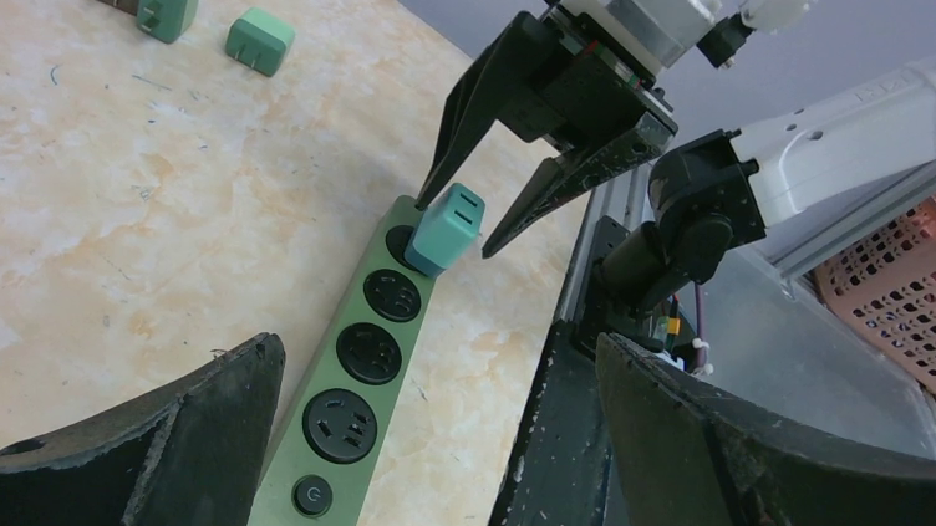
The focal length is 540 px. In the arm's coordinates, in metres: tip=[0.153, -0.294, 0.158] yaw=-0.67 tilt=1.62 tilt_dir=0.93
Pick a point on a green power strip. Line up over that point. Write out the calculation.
Green power strip: at (316, 480)
Going straight down, the gripper lands at: (312, 491)
Offset right in the picture: about 0.001 m
Offset up in the picture: about 0.005 m
Picture right, in the arm's axes = (cos(yaw), sin(yaw)) = (cos(-0.67), sin(-0.67)) = (0.784, -0.621)
Picture up, in the arm's axes = (-sin(yaw), cos(yaw)) = (0.621, 0.784)
Move = offset right * picture right + offset up * picture up = 0.001 * (0.784, -0.621) + 0.005 * (0.621, 0.784) = (0.004, 0.003) m
New position = tip + move = (0.153, -0.294) + (0.004, 0.003) = (0.157, -0.291) m
Length of the move = sqrt(0.004^2 + 0.003^2) = 0.005 m
Lined up before the move (within 0.02 m)? 0.005 < 0.02, so yes
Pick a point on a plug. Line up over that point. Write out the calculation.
Plug: at (262, 36)
Going straight down, the gripper lands at: (312, 491)
Offset right in the picture: about -0.098 m
Offset up in the picture: about 0.324 m
Picture right, in the arm's axes = (cos(yaw), sin(yaw)) = (cos(-0.67), sin(-0.67)) = (0.784, -0.621)
Picture up, in the arm's axes = (-sin(yaw), cos(yaw)) = (0.621, 0.784)
Move = offset right * picture right + offset up * picture up = -0.098 * (0.784, -0.621) + 0.324 * (0.621, 0.784) = (0.124, 0.315) m
New position = tip + move = (0.153, -0.294) + (0.124, 0.315) = (0.277, 0.021) m
Length of the move = sqrt(0.124^2 + 0.315^2) = 0.339 m
Lined up before the move (within 0.02 m)? 0.339 >= 0.02, so no
